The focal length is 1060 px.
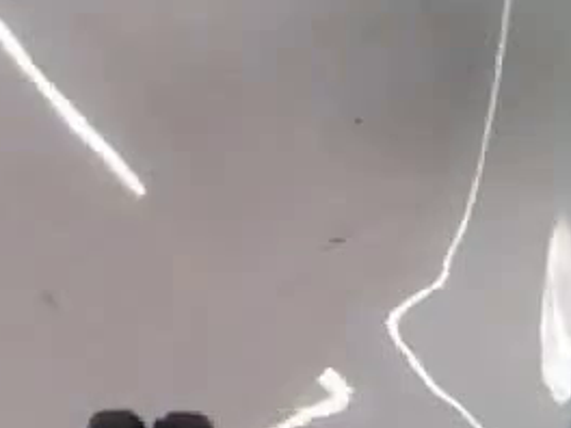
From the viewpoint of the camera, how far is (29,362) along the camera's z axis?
29.4 centimetres

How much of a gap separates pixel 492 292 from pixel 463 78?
8.5cm

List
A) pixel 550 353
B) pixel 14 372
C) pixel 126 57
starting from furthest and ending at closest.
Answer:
pixel 550 353
pixel 126 57
pixel 14 372

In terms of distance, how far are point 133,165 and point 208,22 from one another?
6.4 cm

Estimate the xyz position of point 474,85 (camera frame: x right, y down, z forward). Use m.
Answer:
(0.071, -0.049, 0.423)

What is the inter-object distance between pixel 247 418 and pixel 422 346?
7.3cm

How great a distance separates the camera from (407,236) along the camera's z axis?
1.252ft

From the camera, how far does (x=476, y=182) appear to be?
0.407 m

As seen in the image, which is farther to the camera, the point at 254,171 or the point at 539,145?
the point at 539,145

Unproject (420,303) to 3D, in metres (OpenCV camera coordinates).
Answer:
(0.045, 0.031, 0.374)

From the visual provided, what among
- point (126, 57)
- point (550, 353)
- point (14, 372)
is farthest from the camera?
point (550, 353)

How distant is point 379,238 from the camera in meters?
0.375

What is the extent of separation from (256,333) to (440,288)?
0.077 metres

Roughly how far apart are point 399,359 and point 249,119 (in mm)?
94

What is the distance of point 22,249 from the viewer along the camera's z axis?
30.3 cm

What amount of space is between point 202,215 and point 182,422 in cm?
23.2

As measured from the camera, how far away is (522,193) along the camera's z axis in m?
0.418

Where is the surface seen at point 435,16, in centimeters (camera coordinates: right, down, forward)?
(5.7, -7.7, 42.5)

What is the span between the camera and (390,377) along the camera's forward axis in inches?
14.04

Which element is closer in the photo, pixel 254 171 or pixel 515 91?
pixel 254 171

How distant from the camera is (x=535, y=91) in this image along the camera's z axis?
1.443ft

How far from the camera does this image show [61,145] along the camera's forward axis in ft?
1.051

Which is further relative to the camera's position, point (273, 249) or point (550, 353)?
point (550, 353)
